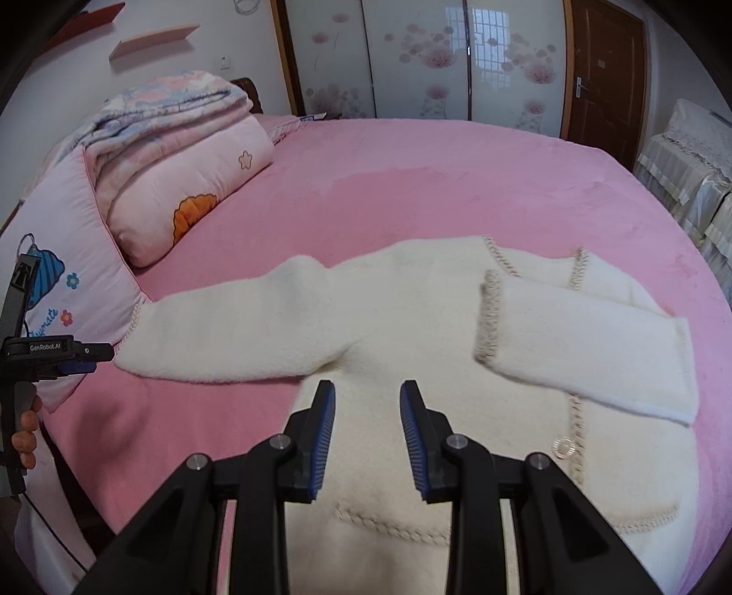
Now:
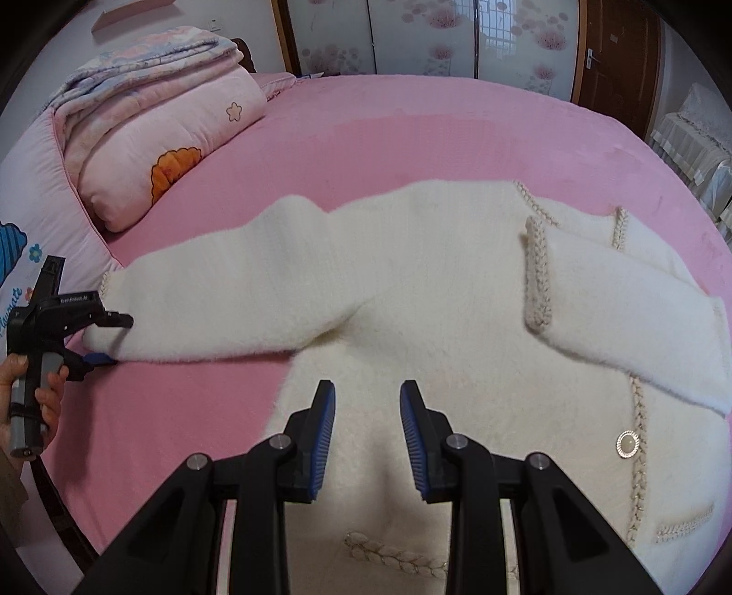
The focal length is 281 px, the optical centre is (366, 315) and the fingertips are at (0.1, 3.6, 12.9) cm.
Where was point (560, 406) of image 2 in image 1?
[500, 417]
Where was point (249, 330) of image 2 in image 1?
[267, 359]
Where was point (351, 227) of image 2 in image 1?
[346, 282]
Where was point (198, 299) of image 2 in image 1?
[225, 334]
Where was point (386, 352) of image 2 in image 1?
[369, 378]
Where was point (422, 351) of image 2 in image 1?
[395, 377]
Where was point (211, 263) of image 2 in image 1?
[232, 304]
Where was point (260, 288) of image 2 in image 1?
[276, 328]
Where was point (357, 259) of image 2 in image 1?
[350, 309]
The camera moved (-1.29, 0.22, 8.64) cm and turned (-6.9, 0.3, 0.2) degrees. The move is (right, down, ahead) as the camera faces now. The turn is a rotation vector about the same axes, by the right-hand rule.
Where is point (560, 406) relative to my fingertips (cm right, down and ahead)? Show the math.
Same point in image 1: (500, 417)
Lens distortion: too large to triangulate
Depth by eye ≈ 16.1 cm
Right of the camera ≈ 14.0 cm
Down from the camera ≈ 6.6 cm
From the fingertips = (right, down, depth) - fingertips = (14.0, 6.6, 16.1) - (0.1, 3.6, 12.9) = (13.9, 3.0, 3.2) cm
Is that point where the fingertips would close? no
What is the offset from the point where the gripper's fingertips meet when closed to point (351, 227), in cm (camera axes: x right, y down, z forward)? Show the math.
Same point in image 1: (346, 282)
Lens distortion: too large to triangulate
Depth by eye ≈ 28.2 cm
Right of the camera ≈ -1.6 cm
Down from the camera ≈ -9.1 cm
From the fingertips = (right, down, depth) - fingertips = (-1.6, -9.1, 28.2) - (0.1, 3.6, 12.9) = (-1.7, -12.7, 15.3) cm
Is that point where the fingertips would close? no
